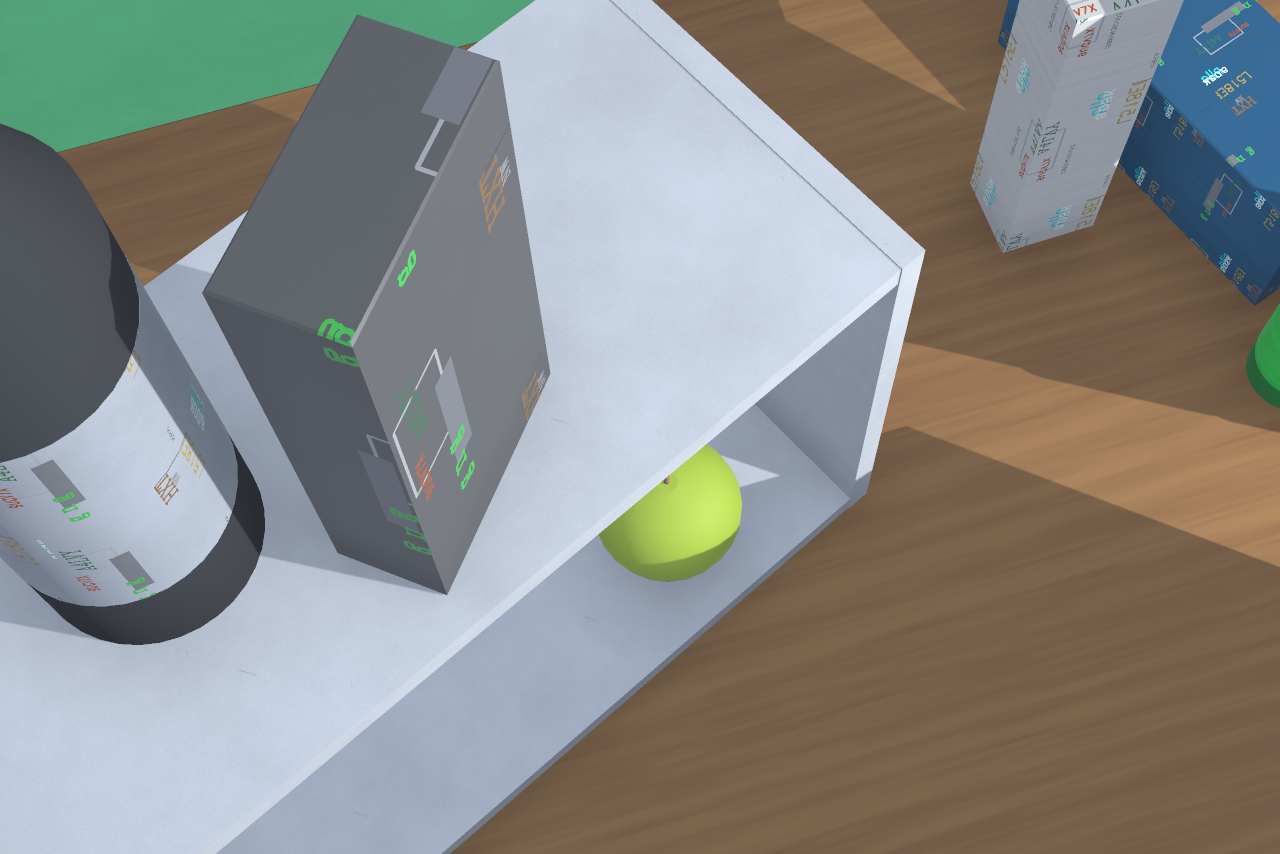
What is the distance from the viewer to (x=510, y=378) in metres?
0.570

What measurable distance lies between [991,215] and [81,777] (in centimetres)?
51.6

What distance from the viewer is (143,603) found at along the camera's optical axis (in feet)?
1.812

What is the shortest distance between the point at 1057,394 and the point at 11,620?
48.8cm

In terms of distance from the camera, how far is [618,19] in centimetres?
67.7

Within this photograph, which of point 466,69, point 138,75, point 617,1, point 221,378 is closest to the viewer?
point 466,69

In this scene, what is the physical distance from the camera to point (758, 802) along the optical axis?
78.9cm

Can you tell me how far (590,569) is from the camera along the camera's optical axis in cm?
82.2

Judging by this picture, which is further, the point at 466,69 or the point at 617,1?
the point at 617,1

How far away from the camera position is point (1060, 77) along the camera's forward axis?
75.6cm

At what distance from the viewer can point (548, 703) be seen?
31.41 inches

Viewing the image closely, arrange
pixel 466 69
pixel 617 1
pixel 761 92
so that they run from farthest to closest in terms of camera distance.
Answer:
pixel 761 92 > pixel 617 1 > pixel 466 69

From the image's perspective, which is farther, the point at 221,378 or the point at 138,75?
the point at 138,75

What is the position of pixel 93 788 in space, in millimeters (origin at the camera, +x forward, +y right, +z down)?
(567, -169, 112)

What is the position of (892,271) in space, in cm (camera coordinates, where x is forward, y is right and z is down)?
(63.2, 8.7, -5.3)

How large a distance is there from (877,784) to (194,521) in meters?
0.369

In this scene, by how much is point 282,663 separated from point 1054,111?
0.409 metres

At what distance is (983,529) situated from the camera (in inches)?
32.93

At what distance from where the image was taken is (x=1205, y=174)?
849mm

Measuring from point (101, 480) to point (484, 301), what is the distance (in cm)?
11.4

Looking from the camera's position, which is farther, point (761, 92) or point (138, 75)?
point (138, 75)

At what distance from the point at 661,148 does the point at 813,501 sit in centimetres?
23.3

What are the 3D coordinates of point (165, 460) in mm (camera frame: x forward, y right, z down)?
(499, -129, 9)
